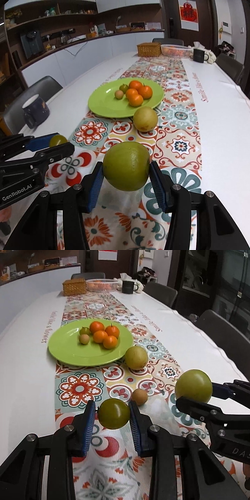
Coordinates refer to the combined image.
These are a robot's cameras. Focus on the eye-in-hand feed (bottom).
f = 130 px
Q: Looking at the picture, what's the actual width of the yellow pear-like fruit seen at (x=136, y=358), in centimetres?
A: 5
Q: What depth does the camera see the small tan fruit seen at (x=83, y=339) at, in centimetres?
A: 31
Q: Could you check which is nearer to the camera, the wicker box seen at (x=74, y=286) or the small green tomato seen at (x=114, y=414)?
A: small green tomato
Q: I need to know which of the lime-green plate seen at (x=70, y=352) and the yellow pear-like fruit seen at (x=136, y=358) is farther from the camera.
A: lime-green plate
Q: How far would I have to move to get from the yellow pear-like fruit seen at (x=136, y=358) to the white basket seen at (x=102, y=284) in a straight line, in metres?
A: 0.77
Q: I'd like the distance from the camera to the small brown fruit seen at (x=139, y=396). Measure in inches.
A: 8
